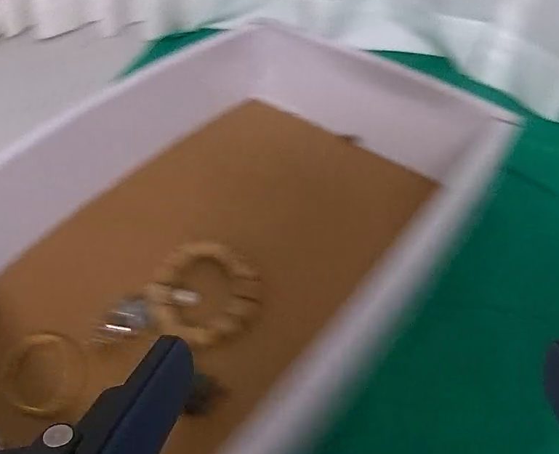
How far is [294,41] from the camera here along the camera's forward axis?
459 mm

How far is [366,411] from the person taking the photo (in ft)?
0.926

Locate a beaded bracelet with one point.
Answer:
[214, 299]

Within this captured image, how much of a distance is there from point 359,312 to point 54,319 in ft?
0.835

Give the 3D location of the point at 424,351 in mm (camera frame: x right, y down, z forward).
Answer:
(105, 93, 312)

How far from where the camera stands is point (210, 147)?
47.3 cm

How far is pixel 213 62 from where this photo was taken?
458 mm

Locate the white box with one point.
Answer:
(341,317)

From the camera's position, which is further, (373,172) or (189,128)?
(189,128)

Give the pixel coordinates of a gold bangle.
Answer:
(43, 373)

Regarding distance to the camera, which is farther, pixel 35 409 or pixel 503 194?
pixel 503 194

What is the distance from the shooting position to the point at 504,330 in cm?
31.9

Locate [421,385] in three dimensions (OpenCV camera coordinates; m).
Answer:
(0.098, 0.114, 0.293)

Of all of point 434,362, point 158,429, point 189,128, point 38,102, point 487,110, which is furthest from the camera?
point 38,102

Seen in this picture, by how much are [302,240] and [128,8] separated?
1.962 ft

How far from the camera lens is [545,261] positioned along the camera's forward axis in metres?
0.364

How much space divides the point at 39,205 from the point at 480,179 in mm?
376

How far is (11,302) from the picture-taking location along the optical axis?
1.115 feet

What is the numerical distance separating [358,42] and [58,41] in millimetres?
563

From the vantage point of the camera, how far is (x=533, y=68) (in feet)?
1.713
